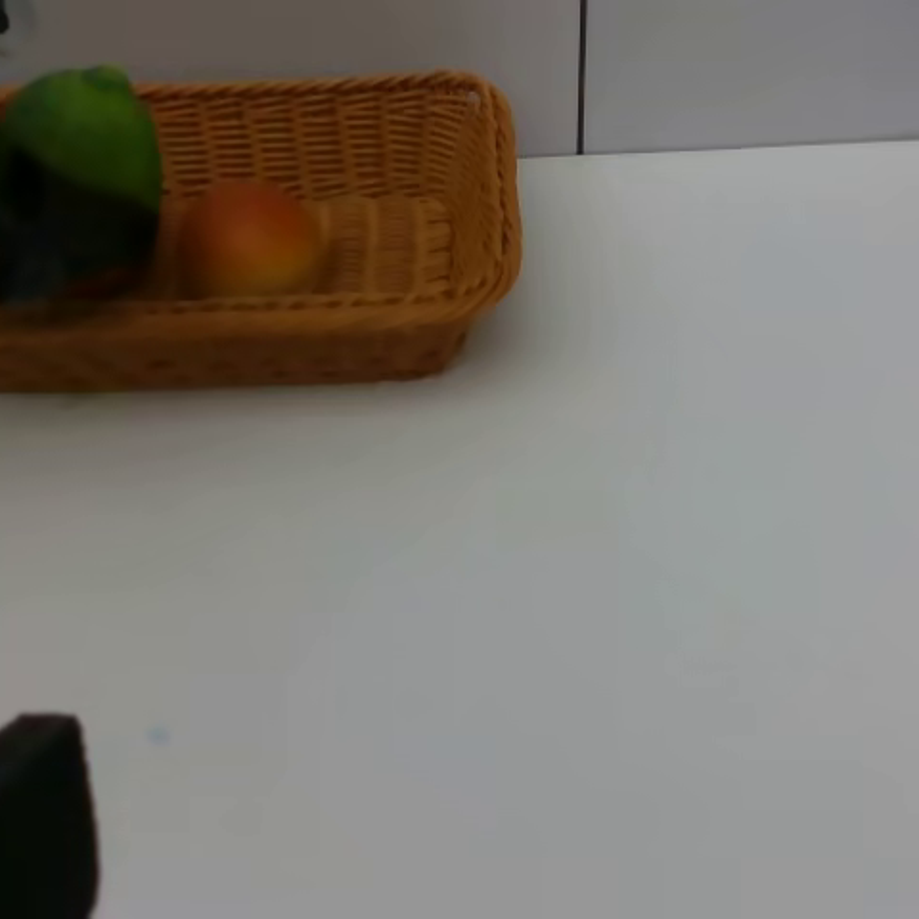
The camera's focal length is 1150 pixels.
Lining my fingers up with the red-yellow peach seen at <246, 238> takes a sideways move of 4.4 inches left.
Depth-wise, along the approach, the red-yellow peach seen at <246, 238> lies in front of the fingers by 16.2 inches.
